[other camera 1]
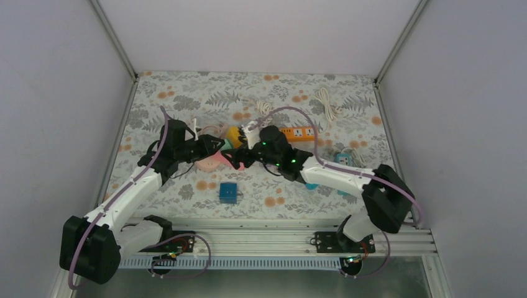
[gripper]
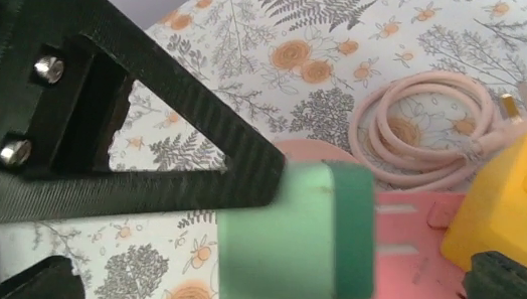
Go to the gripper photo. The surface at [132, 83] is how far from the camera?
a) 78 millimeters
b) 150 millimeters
b
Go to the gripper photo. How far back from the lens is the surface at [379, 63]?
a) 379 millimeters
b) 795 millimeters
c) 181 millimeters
a
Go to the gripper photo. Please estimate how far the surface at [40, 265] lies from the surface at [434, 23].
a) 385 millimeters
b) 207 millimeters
a
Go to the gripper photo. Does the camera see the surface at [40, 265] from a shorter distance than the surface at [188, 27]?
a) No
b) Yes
b
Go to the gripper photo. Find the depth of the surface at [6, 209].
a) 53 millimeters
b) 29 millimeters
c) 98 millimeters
c
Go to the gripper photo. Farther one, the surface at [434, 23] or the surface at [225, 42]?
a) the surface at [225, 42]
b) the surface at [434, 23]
a
